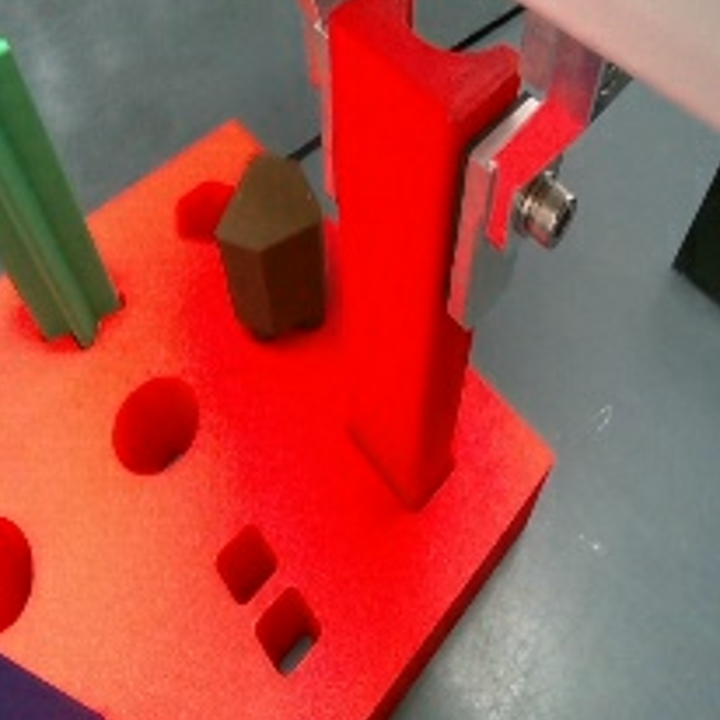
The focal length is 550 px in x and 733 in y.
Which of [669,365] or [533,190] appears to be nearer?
[533,190]

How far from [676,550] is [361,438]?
16.0 centimetres

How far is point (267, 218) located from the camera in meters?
0.214

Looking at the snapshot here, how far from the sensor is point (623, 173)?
36.8cm

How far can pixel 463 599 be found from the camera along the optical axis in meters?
0.219

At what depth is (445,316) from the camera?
0.146m

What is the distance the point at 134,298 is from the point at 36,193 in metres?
0.062

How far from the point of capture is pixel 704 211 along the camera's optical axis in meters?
0.298

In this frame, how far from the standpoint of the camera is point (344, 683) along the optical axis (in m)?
0.189

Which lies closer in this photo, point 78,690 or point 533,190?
point 533,190

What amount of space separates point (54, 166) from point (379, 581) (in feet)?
0.553

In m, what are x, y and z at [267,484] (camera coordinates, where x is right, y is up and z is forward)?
(-0.037, -0.037, 0.221)

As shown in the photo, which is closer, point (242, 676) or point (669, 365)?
point (242, 676)

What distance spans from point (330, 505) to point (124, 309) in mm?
125

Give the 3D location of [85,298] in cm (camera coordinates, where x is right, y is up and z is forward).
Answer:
(-12.3, 2.1, 24.7)

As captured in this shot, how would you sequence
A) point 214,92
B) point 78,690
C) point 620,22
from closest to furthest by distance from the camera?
point 620,22, point 78,690, point 214,92

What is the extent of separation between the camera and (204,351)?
9.80 inches

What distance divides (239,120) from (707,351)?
0.989 feet

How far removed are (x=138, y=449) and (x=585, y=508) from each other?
0.213m

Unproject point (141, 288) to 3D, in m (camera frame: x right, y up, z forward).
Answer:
(-0.105, 0.026, 0.266)

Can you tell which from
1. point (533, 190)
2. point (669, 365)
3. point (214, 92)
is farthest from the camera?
point (214, 92)

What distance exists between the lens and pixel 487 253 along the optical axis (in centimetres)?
12.4

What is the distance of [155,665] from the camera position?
7.56 inches
